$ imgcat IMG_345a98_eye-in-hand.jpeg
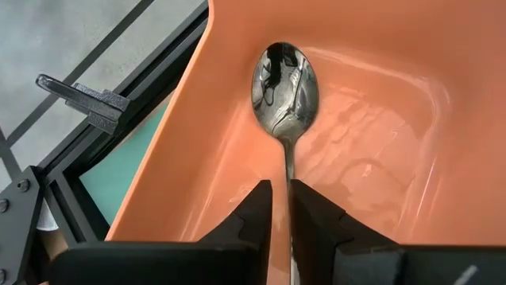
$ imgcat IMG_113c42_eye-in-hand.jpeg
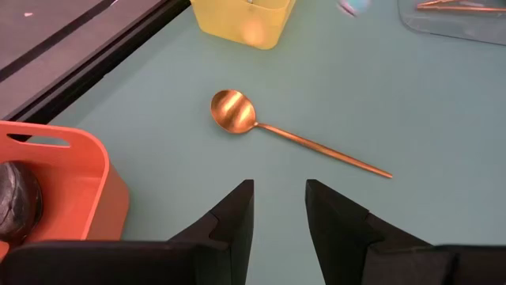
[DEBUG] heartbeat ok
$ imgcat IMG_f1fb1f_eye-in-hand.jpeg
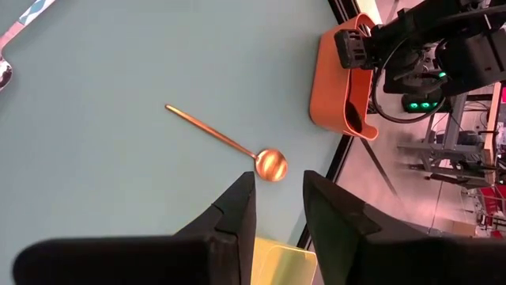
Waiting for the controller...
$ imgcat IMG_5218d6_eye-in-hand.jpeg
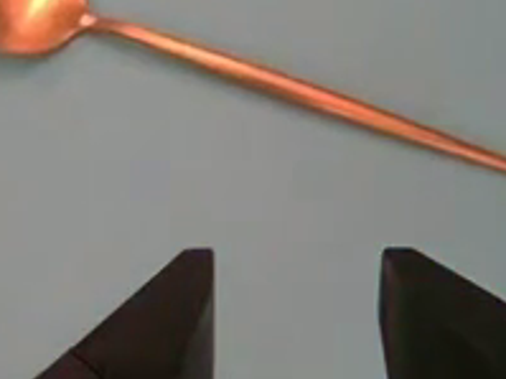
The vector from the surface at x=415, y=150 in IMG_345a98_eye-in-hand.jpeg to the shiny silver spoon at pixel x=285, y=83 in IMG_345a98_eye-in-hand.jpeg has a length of 7.8 cm.
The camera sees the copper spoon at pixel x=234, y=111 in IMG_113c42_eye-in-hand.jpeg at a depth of 26.8 cm.
